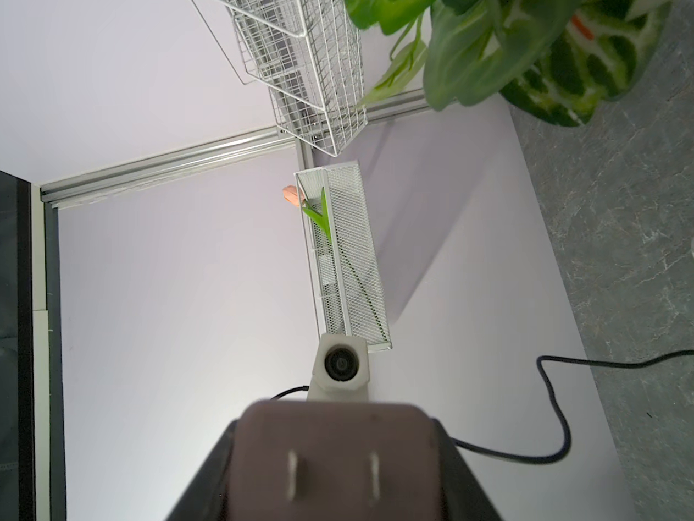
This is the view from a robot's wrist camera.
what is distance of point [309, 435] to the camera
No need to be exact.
7 centimetres
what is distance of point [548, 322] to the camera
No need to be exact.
65 centimetres
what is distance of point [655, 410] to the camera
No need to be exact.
46 centimetres
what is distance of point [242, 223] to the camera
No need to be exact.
73 centimetres
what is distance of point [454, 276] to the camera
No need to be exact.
68 centimetres
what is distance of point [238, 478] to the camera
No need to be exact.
7 centimetres
